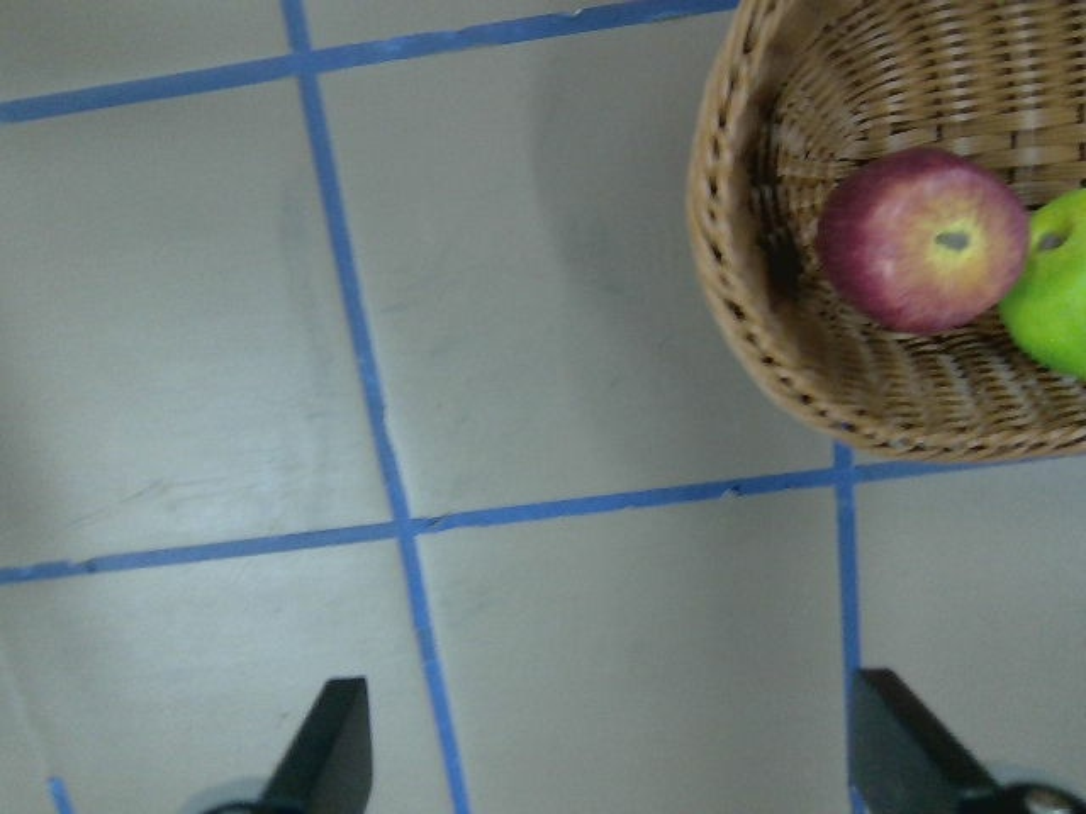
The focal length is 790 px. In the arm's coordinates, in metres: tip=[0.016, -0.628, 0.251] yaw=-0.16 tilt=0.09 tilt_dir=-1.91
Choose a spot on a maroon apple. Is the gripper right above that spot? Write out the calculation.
Maroon apple: pixel (922, 245)
Spot straight below the gripper: (581, 426)
Offset right in the picture ≈ 0.134 m
Offset up in the picture ≈ 0.087 m
Picture right, in the arm's axes = (cos(yaw), sin(yaw)) = (cos(-0.16), sin(-0.16)) = (0.987, -0.159)
Picture up, in the arm's axes = (-sin(yaw), cos(yaw)) = (0.159, 0.987)
Move = offset right × picture right + offset up × picture up = 0.134 × (0.987, -0.159) + 0.087 × (0.159, 0.987) = (0.146, 0.065) m
New position = tip + move = (0.016, -0.628) + (0.146, 0.065) = (0.162, -0.563) m
Distance to move = √(0.146² + 0.065²) = 0.160 m
Lined up (within 0.02 m)? 0.160 ≥ 0.02, so no
